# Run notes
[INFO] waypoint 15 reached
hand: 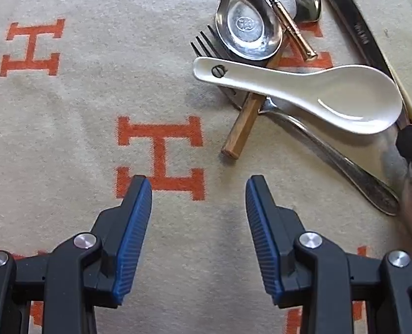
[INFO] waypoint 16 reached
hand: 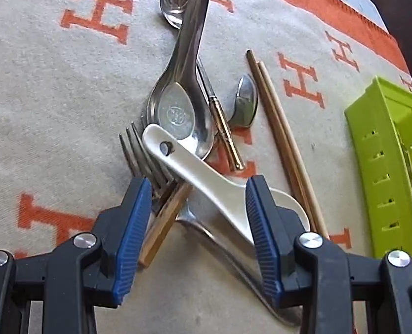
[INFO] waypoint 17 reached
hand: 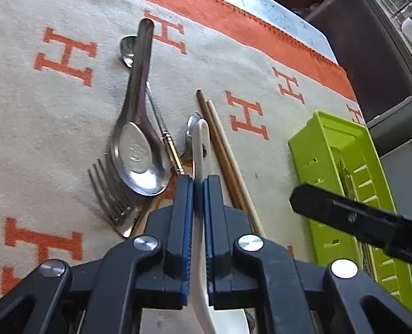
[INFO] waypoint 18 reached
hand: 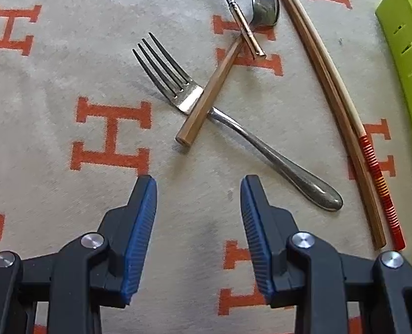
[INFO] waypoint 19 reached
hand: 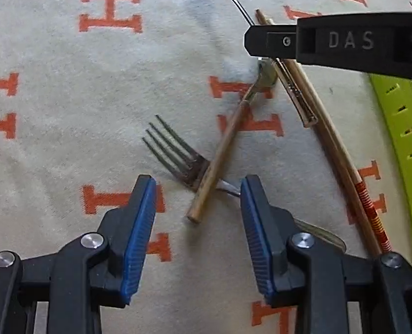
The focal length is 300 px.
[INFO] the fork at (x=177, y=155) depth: 0.180 m
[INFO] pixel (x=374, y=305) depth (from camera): 0.068 m
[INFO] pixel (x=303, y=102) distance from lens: 0.211 m
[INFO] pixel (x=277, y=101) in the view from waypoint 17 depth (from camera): 0.329 m
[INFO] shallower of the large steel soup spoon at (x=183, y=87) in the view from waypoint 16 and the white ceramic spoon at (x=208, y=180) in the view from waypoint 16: The white ceramic spoon
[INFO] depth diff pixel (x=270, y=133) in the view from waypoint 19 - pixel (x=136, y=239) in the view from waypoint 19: 0.112 m
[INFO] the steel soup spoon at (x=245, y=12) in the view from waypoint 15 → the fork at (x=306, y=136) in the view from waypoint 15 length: 0.089 m
